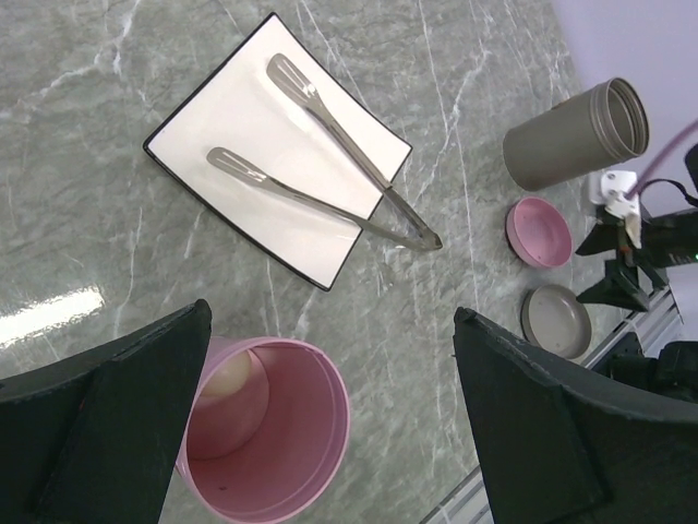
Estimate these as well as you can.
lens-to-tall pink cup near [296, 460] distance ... 30 cm.
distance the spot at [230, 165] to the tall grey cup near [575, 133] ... 44 cm.
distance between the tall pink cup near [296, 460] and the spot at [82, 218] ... 26 cm.
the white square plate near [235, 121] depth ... 42 cm.
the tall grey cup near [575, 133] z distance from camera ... 55 cm.
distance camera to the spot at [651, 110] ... 77 cm.
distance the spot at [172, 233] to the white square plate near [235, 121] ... 13 cm.
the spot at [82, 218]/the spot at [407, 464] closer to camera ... The spot at [82, 218].
